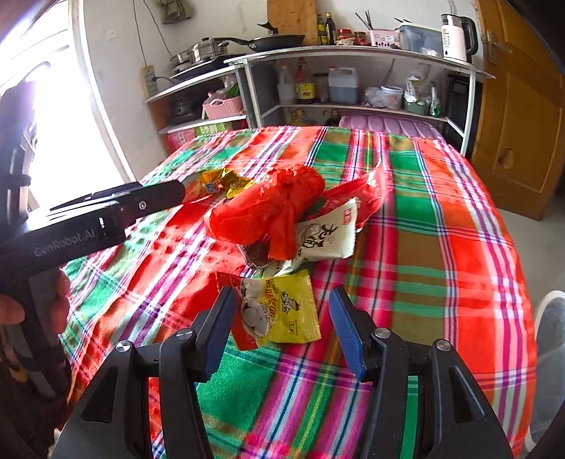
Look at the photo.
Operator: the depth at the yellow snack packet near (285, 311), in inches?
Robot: Around 5.2in.
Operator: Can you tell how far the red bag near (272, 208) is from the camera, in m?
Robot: Around 0.155m.
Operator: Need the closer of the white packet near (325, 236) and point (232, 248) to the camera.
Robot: The white packet near (325, 236).
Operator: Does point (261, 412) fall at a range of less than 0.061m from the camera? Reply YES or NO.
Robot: NO.
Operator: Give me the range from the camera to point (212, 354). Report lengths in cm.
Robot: Around 7.3cm.
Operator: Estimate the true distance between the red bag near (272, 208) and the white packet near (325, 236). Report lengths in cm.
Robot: Around 4.3cm.
